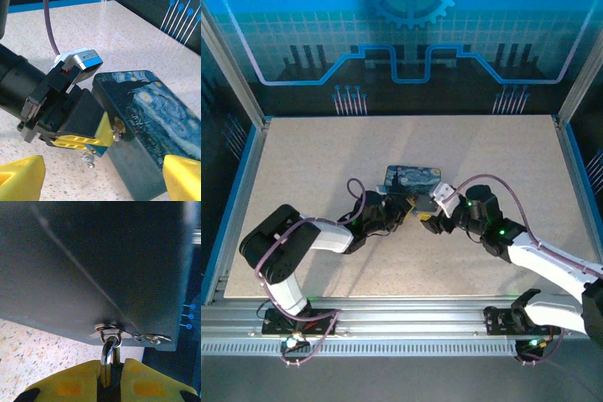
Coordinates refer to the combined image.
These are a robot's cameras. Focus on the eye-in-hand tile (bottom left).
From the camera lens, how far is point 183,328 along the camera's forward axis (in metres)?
0.645

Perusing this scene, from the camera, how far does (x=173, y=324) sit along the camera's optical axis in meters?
0.079

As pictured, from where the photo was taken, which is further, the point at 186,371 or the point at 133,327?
the point at 186,371

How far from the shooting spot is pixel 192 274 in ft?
2.217

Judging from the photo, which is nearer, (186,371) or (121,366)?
(121,366)

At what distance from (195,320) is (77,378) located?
66.6 centimetres

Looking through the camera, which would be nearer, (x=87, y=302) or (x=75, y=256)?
(x=75, y=256)

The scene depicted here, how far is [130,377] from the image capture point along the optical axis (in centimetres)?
7.0

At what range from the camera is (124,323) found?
0.085 m

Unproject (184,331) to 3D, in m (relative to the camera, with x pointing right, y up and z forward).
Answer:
(0.303, -0.108, 0.641)

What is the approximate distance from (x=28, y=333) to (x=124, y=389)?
0.311 ft

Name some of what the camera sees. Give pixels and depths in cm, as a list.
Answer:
- hasp (109, 330): 9.0 cm

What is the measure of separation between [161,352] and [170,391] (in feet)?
2.105

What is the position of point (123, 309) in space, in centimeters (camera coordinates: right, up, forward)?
(0.9, -0.3, 6.8)

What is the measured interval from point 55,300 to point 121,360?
13.46 inches

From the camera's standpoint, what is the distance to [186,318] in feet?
2.127

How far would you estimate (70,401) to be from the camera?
56mm

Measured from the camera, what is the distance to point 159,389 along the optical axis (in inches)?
2.55
